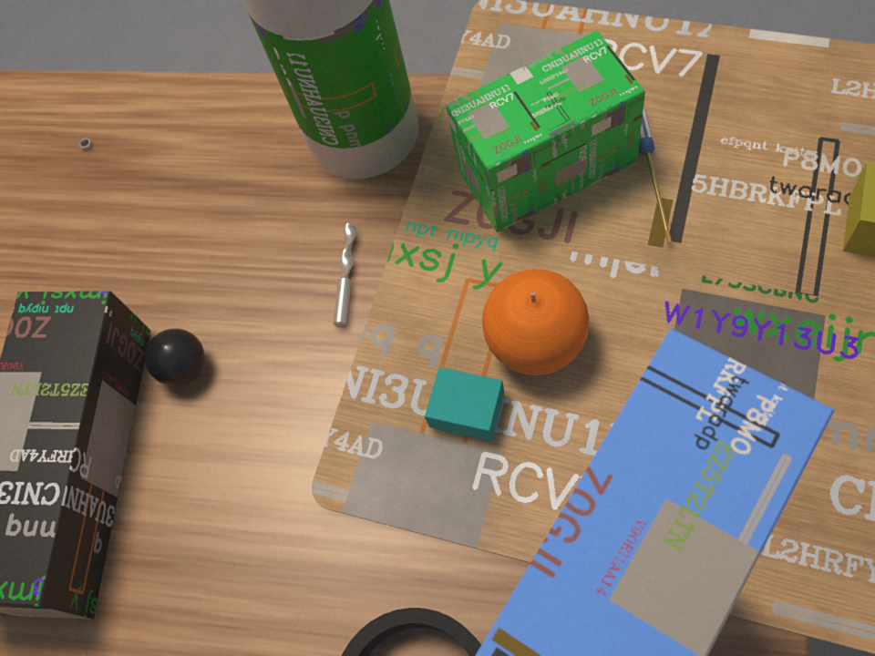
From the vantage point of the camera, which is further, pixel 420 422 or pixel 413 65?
pixel 413 65

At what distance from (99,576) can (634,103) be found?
0.462 metres

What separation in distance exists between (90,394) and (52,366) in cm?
3.3

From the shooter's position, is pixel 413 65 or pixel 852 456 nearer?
pixel 852 456

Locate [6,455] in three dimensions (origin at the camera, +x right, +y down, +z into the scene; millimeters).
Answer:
(-266, 78, 567)

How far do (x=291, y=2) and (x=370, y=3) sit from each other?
54 millimetres

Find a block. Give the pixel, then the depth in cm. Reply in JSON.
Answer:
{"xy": [465, 404], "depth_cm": 58.4}

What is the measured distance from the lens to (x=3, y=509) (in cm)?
55.2

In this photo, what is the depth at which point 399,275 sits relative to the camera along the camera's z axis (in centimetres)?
65.4

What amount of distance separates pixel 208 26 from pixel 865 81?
1.467m

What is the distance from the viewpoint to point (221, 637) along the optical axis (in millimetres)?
569

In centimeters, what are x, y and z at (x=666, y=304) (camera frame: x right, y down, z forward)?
(15.4, -1.6, 61.8)

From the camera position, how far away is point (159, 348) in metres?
0.613

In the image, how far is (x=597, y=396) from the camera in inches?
23.55

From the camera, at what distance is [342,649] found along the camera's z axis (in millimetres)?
557

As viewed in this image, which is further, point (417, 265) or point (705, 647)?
point (417, 265)

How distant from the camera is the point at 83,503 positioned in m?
0.571

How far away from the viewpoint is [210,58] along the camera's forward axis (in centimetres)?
180.6
